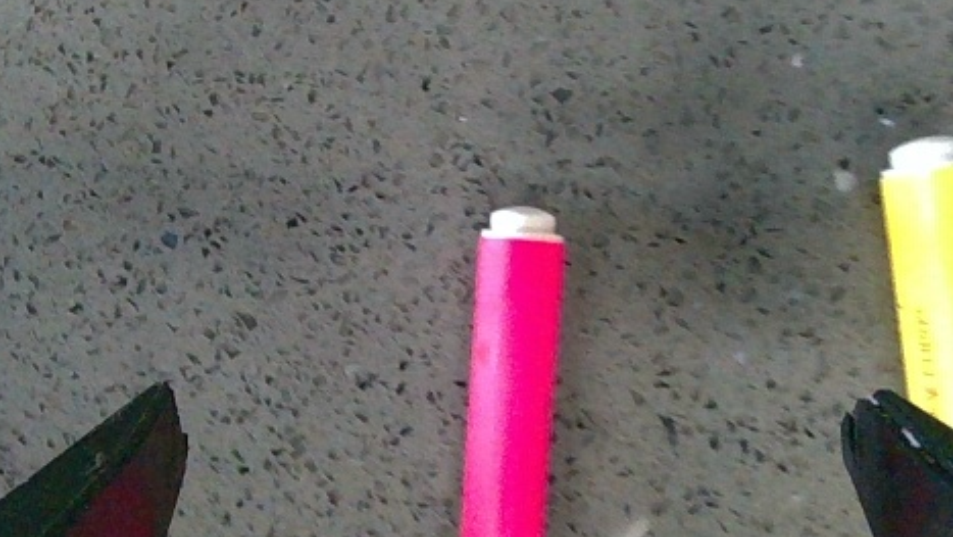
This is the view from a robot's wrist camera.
- How far past the fingertips, in the pointing direction, is the pink pen @ (521, 250)? No need to be exact.
- 5 centimetres or so.
